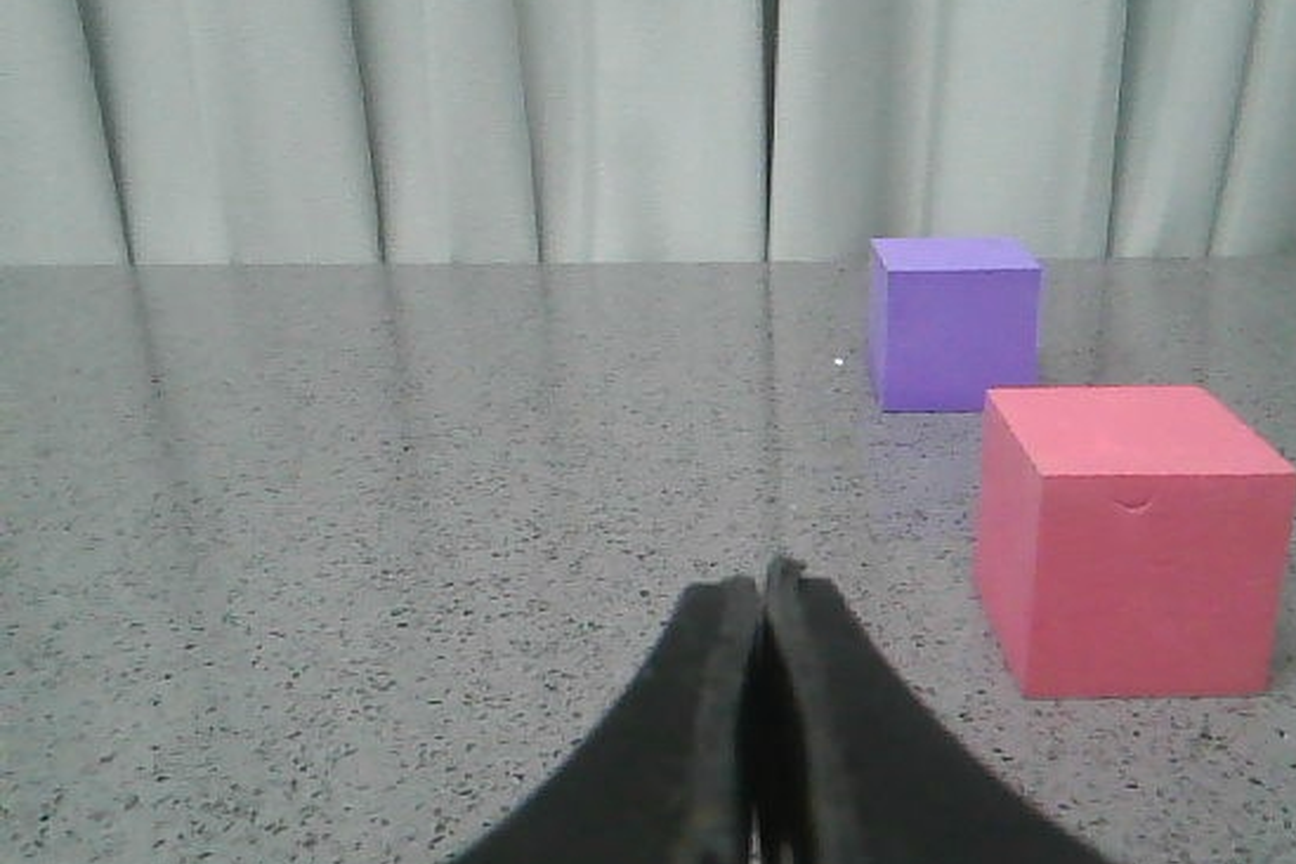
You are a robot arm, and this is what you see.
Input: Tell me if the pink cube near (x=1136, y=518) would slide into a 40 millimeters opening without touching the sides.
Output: no
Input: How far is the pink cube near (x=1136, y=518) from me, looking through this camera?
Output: 269 millimeters
